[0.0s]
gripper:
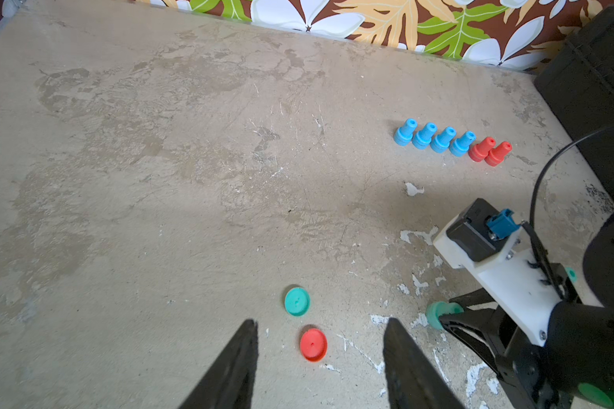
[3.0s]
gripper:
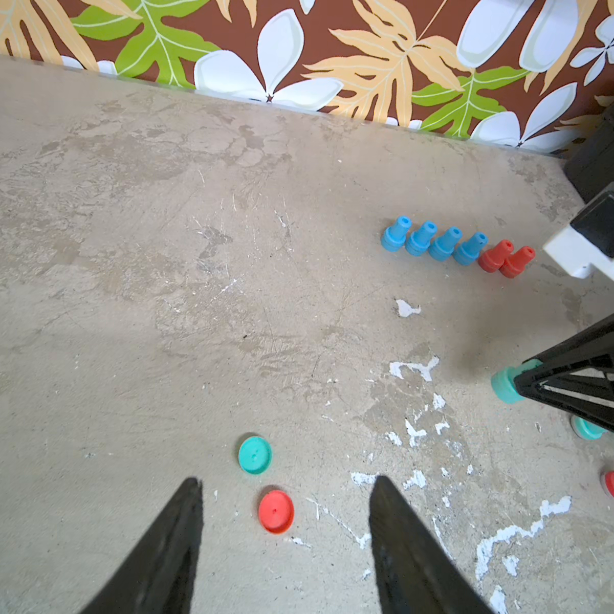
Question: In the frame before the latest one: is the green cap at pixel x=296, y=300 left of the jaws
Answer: Yes.

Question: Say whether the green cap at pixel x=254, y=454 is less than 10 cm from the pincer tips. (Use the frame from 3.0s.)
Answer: No.

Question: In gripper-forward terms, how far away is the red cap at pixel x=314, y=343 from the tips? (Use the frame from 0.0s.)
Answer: 10.1 cm.

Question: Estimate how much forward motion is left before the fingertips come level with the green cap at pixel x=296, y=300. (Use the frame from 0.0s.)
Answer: 13.0 cm.

